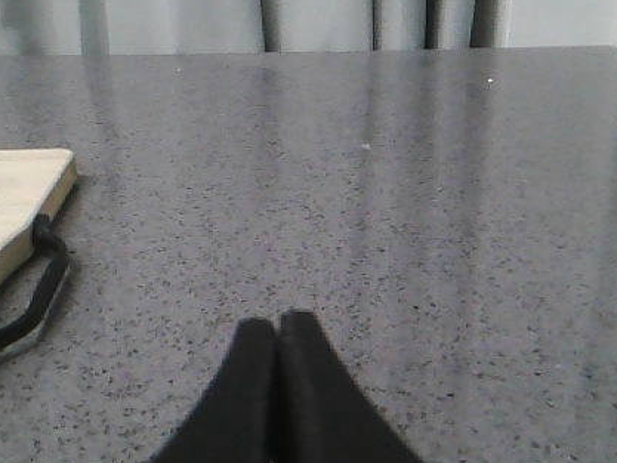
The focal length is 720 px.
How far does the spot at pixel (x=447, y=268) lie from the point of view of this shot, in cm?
33.4cm.
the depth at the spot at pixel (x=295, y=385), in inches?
3.7in.
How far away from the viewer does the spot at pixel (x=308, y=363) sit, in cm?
9.8cm.
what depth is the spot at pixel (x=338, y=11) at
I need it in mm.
707mm.
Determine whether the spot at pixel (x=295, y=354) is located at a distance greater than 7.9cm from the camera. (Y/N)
Y.
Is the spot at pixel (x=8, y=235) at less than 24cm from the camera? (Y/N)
N.
